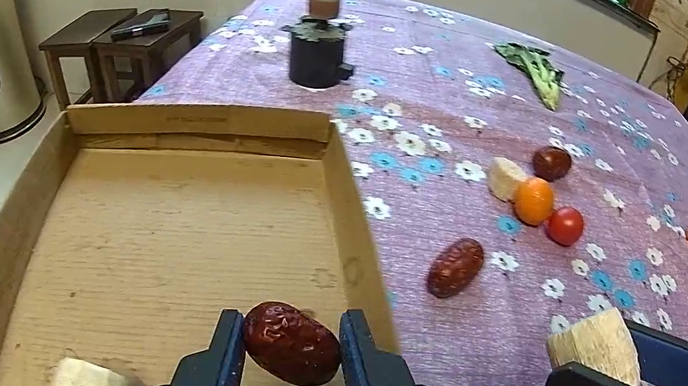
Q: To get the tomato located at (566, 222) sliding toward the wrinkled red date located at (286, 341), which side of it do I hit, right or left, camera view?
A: right
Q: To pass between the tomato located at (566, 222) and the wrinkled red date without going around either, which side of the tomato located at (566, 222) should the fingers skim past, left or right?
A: left
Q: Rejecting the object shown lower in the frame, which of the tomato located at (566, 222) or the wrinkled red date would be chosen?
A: the tomato
